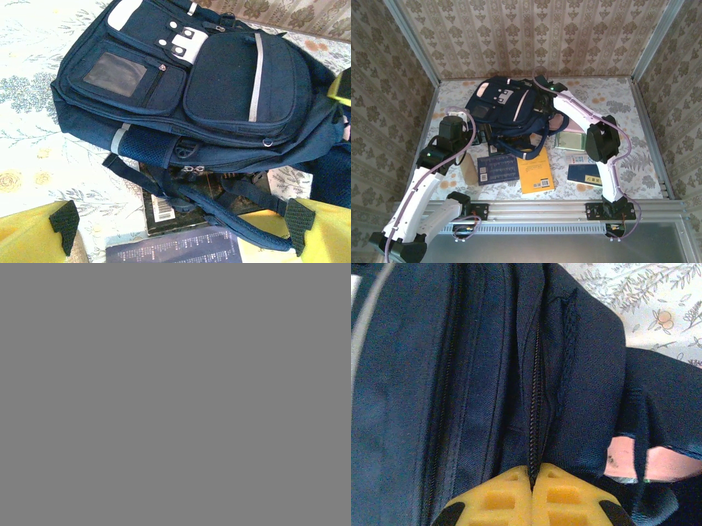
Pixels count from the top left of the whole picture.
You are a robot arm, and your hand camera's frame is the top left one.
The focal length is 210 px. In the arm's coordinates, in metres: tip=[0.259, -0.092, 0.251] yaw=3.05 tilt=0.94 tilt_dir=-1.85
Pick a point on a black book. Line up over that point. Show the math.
Black book: pixel (188, 220)
Where the gripper would land: (138, 230)
Error right in the image ≈ 0.069 m
Error up in the image ≈ 0.011 m
Image right, in the arm's axes = (cos(yaw), sin(yaw)) = (cos(3.05), sin(3.05)) = (-0.996, 0.091)
Image up, in the arm's axes = (-sin(yaw), cos(yaw)) = (-0.091, -0.996)
Move = error right * image right + error up * image up = 0.069 * (-0.996, 0.091) + 0.011 * (-0.091, -0.996) = (-0.070, -0.005) m
Target = tip + move = (0.259, -0.092) + (-0.070, -0.005) = (0.189, -0.097) m
Distance to move = sqrt((-0.070)^2 + (-0.005)^2) = 0.070 m
Lined up to begin with (within 0.02 m)? 0.070 >= 0.02, so no
